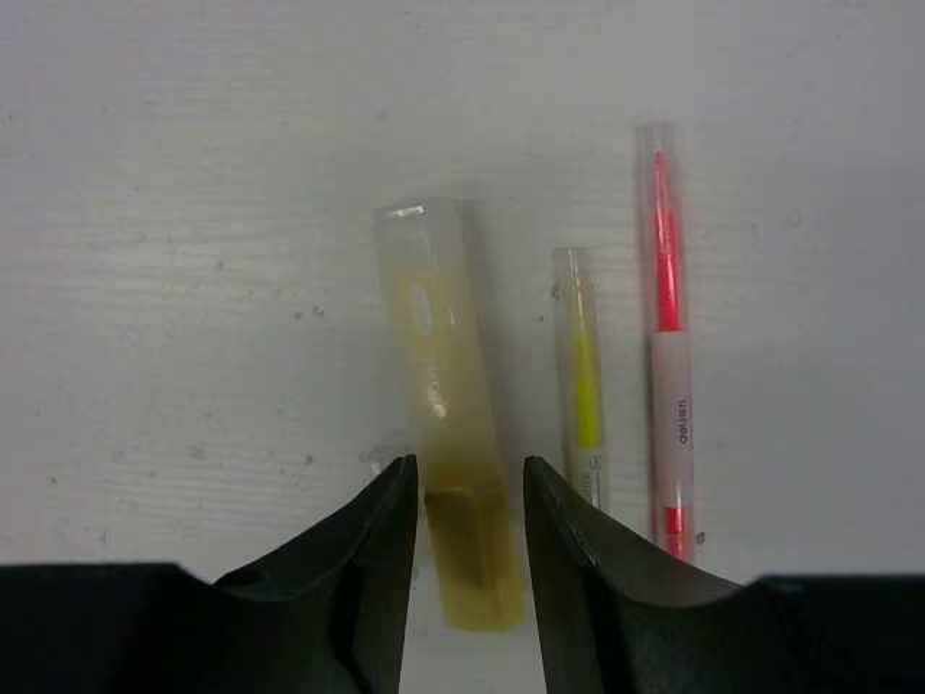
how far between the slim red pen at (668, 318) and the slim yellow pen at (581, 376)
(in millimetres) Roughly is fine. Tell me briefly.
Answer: Best guess: 28 millimeters.
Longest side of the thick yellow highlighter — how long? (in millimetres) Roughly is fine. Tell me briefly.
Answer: Looks like 114 millimeters.
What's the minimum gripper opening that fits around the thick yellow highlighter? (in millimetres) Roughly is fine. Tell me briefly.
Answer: Around 18 millimeters, I'd say.
